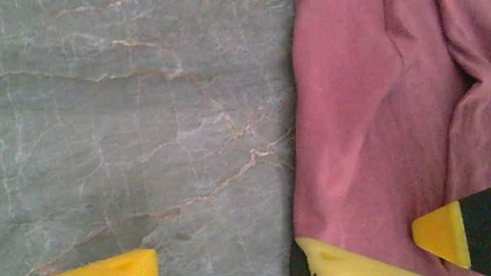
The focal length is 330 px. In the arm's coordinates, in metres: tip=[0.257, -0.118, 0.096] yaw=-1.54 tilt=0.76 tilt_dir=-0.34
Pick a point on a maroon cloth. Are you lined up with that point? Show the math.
Maroon cloth: pixel (391, 52)
Going straight down, the gripper lands at: (172, 238)
Offset right in the image: about 0.157 m
Offset up in the image: about 0.127 m
Image right, in the arm's axes = (cos(yaw), sin(yaw)) = (cos(-1.54), sin(-1.54)) = (0.031, -1.000)
Image up, in the arm's axes = (-sin(yaw), cos(yaw)) = (1.000, 0.031)
Move = offset right * image right + offset up * image up = 0.157 * (0.031, -1.000) + 0.127 * (1.000, 0.031) = (0.132, -0.153) m
New position = tip + move = (0.257, -0.118) + (0.132, -0.153) = (0.389, -0.271) m
Length of the move = sqrt(0.132^2 + (-0.153)^2) = 0.202 m
Lined up (within 0.02 m)? 0.202 >= 0.02, so no
